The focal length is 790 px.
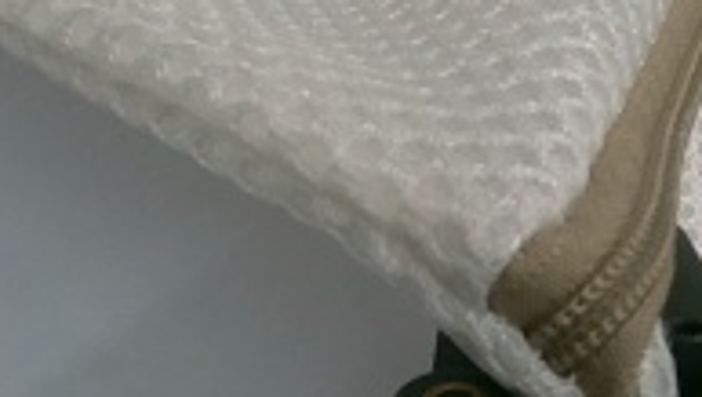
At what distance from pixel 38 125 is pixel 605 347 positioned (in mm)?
92

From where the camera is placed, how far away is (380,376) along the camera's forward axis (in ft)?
0.39

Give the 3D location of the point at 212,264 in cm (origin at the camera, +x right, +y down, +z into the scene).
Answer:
(-2.0, 1.0, 12.1)

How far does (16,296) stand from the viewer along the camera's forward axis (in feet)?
0.37

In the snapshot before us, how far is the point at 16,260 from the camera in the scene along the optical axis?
0.383ft

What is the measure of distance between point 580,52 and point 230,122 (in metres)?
0.04

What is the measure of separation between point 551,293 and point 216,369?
60 millimetres

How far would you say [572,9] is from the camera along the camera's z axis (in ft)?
0.27

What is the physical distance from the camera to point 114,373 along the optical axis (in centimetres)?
11.1

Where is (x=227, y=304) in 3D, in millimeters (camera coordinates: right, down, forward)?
(-17, 15, 119)

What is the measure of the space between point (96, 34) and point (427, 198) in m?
0.04

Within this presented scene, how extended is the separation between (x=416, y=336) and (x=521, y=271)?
0.05 metres

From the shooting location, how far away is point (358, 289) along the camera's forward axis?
12.1cm

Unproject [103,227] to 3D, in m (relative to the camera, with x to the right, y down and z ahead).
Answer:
(-0.034, 0.004, 0.121)

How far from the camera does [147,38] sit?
8.5cm

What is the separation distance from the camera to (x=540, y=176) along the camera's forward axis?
0.233 feet

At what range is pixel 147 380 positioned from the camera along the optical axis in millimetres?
111
